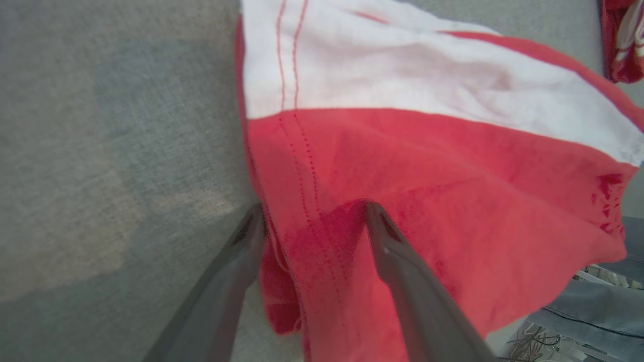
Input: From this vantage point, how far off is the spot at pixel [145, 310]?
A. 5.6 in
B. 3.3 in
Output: B
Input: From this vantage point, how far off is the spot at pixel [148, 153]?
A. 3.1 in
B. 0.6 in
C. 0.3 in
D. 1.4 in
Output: A
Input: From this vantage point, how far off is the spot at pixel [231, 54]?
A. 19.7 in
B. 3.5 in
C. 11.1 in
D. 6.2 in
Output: B
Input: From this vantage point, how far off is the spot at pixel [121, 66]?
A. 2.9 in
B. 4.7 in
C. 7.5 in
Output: A
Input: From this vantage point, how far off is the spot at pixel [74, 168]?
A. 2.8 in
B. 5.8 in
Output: A
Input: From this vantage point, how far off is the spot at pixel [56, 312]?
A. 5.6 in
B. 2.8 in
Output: B
